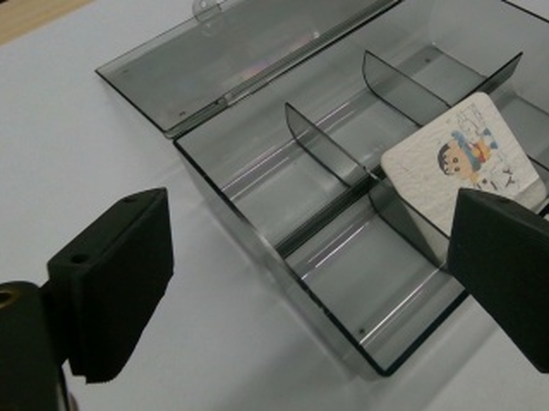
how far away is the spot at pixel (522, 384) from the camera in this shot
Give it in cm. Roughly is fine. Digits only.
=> 14
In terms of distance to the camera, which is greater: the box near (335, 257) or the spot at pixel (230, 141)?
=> spot at pixel (230, 141)
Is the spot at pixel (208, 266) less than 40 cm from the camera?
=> Yes.
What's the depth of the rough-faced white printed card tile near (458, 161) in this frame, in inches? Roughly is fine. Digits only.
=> 6
